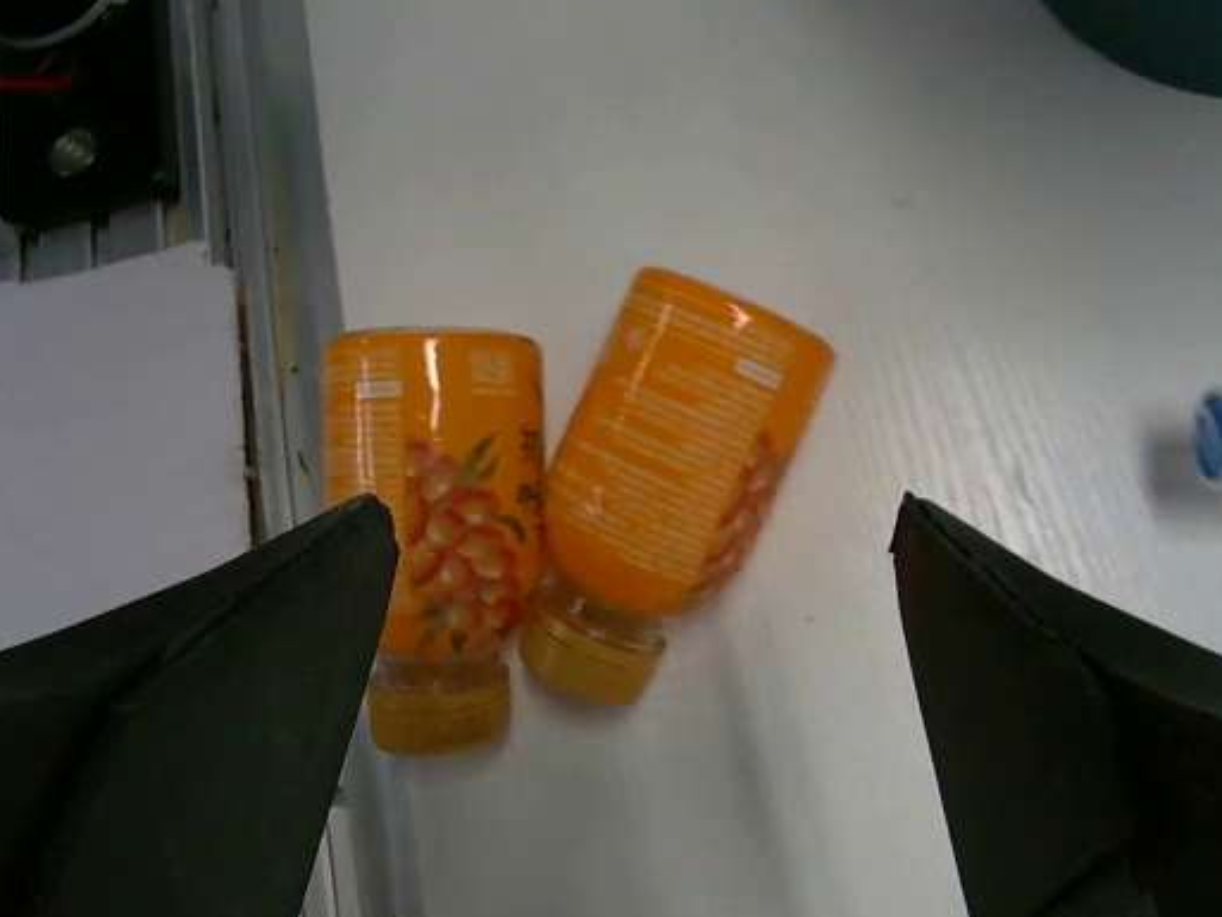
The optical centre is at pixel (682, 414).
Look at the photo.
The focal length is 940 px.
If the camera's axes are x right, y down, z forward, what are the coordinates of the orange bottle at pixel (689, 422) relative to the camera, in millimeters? (2, 2, 243)
